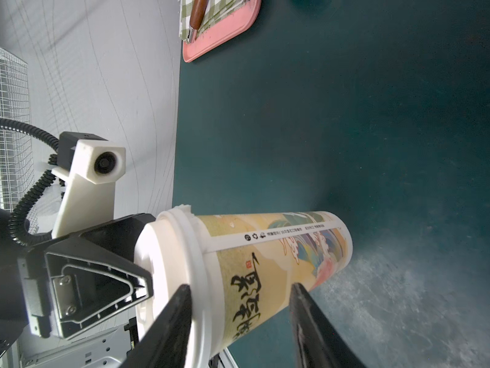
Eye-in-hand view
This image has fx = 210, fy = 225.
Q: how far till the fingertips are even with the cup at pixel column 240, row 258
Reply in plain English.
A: Along the tool axis, the cup at pixel column 240, row 258 sits beyond the tool tip by 2.7 centimetres.
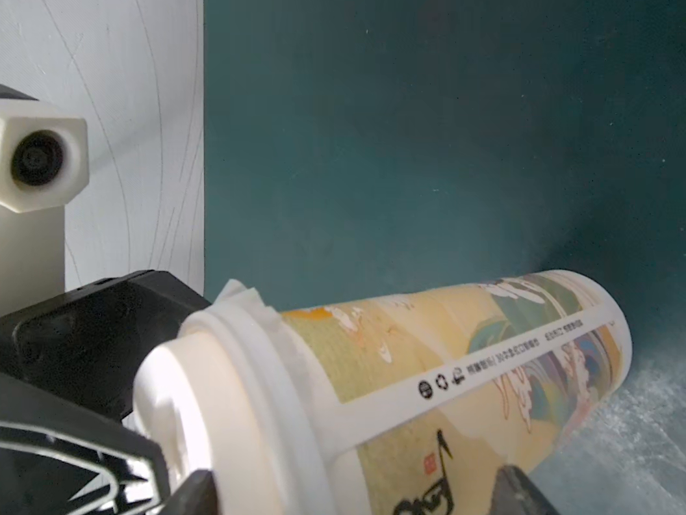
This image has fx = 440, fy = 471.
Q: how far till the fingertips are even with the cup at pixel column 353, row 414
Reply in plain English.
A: Along the tool axis, the cup at pixel column 353, row 414 sits beyond the tool tip by 1.1 centimetres.
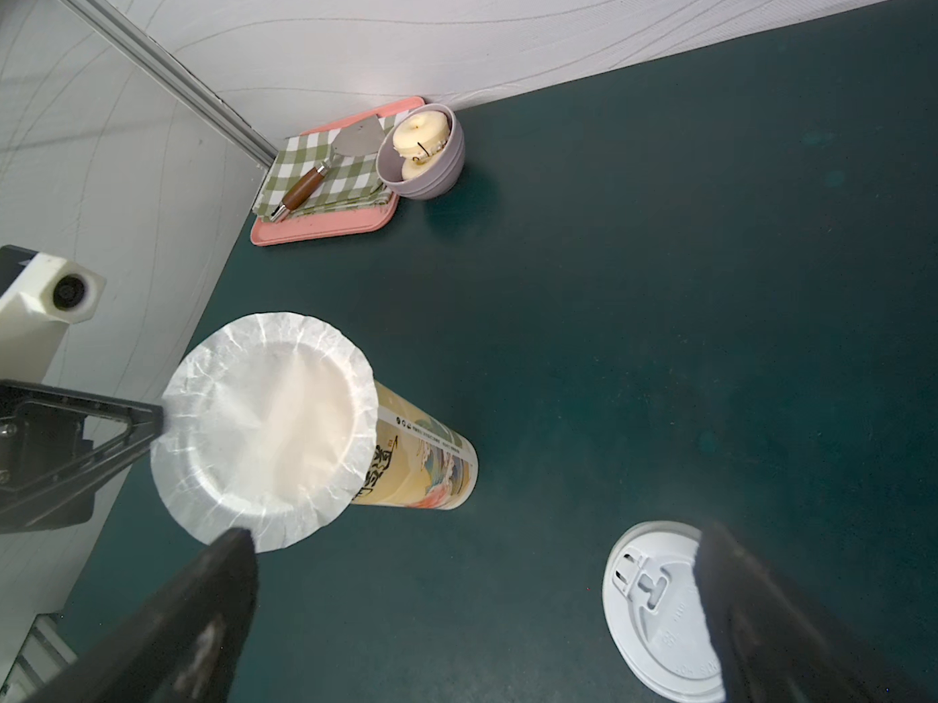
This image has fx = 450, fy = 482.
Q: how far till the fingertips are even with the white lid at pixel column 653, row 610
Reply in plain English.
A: Along the tool axis, the white lid at pixel column 653, row 610 sits beyond the tool tip by 11.4 centimetres.
